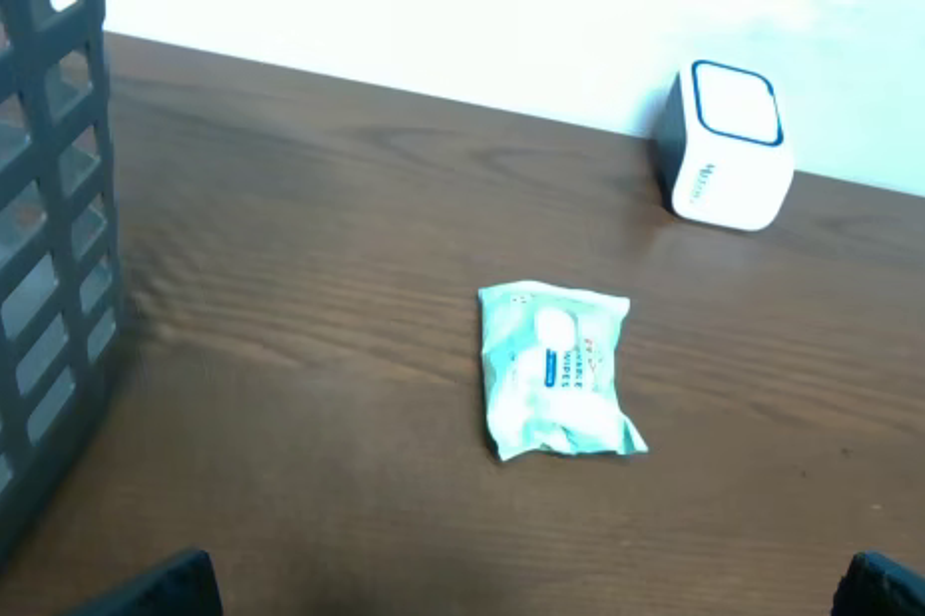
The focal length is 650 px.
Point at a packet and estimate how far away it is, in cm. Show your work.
Position in the image: (551, 325)
Endpoints: (483, 374), (612, 364)
Size in the image = √((612 − 483)² + (374 − 364)²) = 129 px
Real size ≈ 6.2 cm
Distance = focal length × real size ÷ size in the image = 650 × 6.2 ÷ 129 = 31.2 cm
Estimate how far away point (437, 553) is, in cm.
25.4
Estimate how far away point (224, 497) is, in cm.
24.8
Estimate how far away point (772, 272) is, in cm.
48.0
